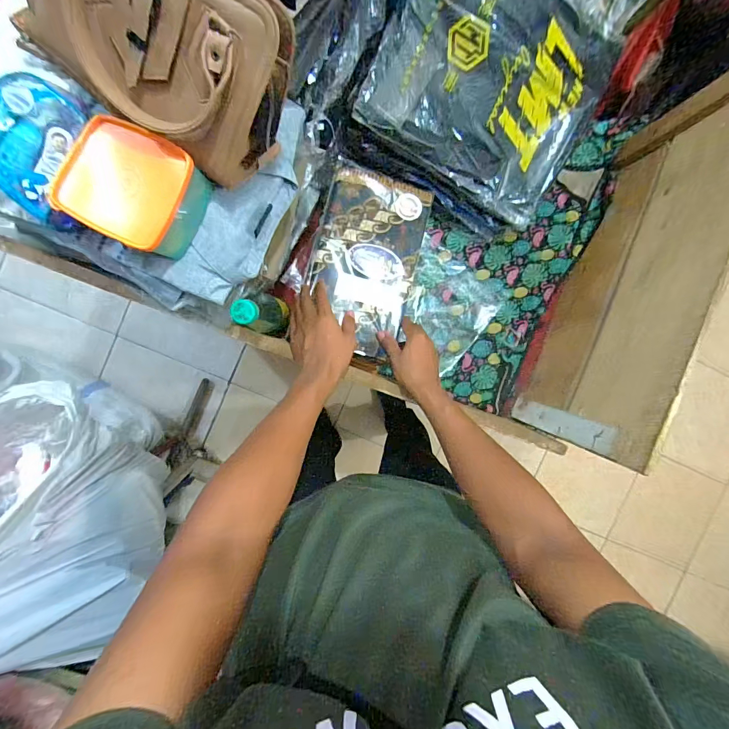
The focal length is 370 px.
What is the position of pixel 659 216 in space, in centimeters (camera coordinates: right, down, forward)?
(46.6, -23.3, 59.1)

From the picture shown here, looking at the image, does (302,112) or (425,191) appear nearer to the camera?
(302,112)

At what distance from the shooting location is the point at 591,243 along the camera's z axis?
0.727 meters

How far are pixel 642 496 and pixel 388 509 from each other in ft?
1.040

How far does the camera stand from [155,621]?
0.759ft

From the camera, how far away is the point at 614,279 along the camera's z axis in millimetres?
635

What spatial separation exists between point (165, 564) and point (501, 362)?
2.132 ft

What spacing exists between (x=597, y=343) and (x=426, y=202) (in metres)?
0.375

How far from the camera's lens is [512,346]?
755mm

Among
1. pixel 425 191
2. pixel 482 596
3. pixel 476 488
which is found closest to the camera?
pixel 482 596

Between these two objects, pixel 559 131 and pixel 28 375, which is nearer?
pixel 559 131

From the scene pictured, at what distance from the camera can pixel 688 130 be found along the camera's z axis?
1.933 feet

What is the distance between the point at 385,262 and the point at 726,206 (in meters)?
0.460

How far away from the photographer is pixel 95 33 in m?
0.340

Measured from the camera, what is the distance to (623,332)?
581mm

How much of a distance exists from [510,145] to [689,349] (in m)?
0.400

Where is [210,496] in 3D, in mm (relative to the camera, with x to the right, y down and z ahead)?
(-139, 120, 338)

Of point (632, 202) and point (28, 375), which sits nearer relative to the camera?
point (632, 202)

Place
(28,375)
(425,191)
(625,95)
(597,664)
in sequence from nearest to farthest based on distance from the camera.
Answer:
(597,664), (425,191), (625,95), (28,375)

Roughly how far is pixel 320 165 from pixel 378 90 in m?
0.143

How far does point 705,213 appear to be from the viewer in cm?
51.1

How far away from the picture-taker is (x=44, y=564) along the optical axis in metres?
0.500

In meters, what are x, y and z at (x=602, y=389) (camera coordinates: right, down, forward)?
(0.368, 0.038, 0.577)
